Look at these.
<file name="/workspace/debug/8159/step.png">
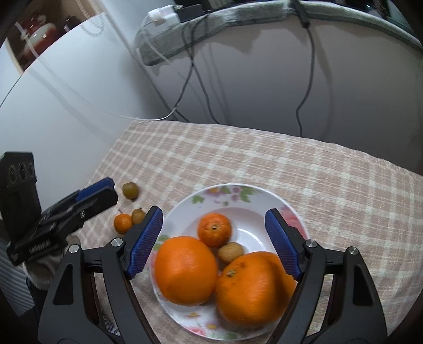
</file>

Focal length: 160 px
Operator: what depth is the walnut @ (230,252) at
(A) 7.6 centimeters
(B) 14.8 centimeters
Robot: (B)
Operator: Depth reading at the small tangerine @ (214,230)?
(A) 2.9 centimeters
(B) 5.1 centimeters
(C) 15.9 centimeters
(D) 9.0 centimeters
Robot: (C)
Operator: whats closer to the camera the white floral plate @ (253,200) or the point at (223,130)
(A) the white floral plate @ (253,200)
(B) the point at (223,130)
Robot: (A)
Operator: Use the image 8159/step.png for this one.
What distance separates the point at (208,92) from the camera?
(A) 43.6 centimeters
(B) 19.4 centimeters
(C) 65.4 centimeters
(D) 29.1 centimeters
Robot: (A)
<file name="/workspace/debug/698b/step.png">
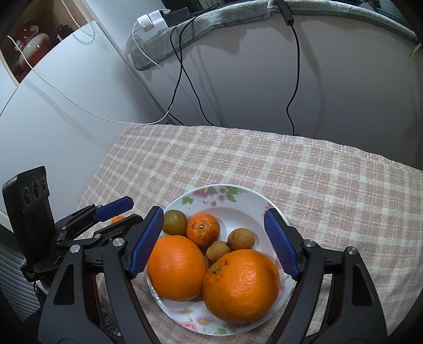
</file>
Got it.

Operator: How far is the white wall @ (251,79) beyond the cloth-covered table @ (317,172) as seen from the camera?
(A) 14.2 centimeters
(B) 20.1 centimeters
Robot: (A)
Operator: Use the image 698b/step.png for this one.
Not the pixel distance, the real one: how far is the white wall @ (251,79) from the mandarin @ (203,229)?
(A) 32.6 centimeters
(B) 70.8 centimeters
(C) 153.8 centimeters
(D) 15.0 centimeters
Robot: (A)
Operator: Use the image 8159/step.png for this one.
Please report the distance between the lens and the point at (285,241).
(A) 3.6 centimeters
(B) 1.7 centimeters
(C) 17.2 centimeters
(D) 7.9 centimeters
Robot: (D)
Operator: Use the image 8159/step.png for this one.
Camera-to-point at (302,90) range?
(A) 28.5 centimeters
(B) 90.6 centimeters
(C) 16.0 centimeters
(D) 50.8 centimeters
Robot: (A)
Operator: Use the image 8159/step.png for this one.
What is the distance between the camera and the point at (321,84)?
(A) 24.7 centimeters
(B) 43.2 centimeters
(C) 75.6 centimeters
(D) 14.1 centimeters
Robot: (A)
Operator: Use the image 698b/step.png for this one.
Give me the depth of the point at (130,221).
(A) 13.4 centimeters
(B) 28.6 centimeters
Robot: (A)
